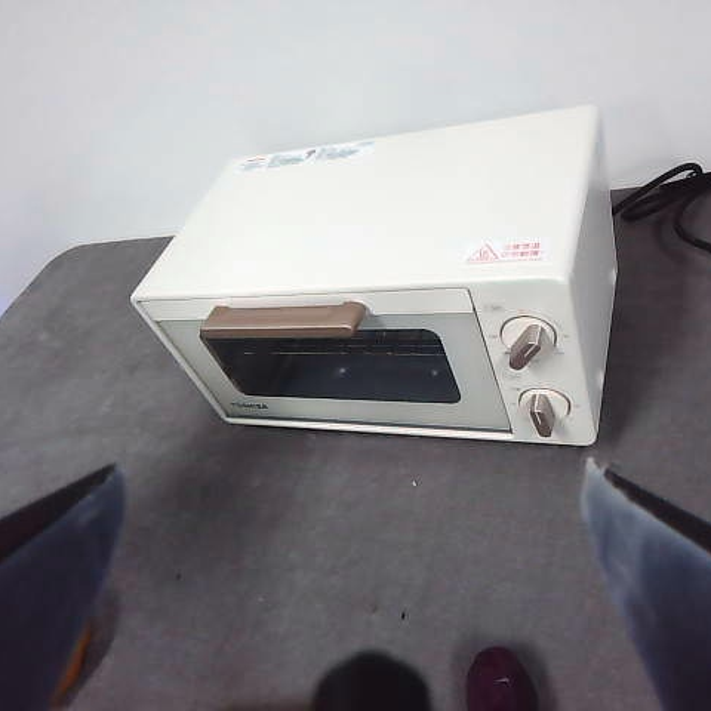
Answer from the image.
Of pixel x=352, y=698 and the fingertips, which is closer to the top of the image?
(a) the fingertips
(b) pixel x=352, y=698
a
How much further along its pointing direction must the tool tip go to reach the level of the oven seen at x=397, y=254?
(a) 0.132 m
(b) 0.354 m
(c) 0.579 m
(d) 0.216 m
b
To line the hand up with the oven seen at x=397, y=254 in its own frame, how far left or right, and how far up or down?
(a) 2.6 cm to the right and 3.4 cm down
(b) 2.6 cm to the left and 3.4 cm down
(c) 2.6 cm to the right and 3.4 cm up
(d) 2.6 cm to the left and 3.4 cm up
a
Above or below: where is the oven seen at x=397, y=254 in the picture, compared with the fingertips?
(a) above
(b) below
a
